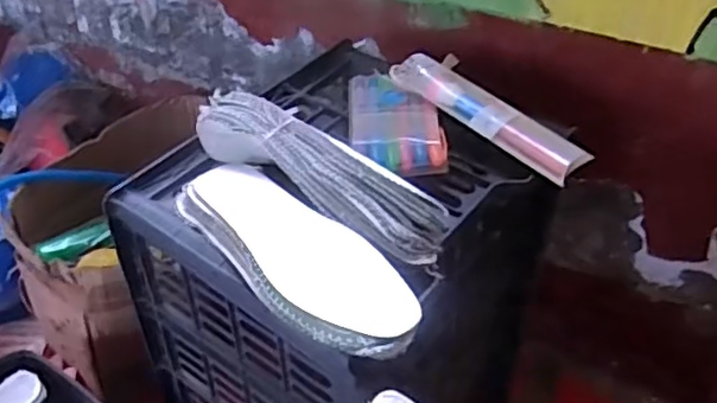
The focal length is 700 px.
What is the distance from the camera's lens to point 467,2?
0.78 metres

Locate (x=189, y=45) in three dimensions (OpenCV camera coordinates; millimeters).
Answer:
(-261, -241, 1062)

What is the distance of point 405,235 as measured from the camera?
1.620 ft

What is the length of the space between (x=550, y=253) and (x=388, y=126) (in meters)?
0.39

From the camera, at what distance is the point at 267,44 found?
3.205ft

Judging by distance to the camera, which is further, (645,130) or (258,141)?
(645,130)

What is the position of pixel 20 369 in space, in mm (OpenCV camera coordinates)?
(-394, 195, 809)

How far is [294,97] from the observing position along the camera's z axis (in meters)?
0.69

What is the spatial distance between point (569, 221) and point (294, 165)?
461 millimetres

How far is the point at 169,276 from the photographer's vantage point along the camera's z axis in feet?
2.06

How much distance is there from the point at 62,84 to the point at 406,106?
80.4 cm

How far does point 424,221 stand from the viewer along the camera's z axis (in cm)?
50.4

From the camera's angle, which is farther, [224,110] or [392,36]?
[392,36]

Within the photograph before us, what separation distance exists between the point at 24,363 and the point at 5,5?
73.1 centimetres

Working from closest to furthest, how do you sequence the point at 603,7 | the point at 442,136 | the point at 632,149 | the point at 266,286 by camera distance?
the point at 266,286 → the point at 442,136 → the point at 603,7 → the point at 632,149

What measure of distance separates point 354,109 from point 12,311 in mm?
678

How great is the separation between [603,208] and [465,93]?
0.30 m

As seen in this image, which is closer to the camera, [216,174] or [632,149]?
[216,174]

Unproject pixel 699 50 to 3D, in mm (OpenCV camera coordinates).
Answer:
(331, -148, 693)

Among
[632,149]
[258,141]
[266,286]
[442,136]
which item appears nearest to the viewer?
[266,286]

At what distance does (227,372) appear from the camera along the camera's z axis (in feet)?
2.15

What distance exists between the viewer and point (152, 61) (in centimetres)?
112.4

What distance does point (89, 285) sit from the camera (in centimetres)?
78.9
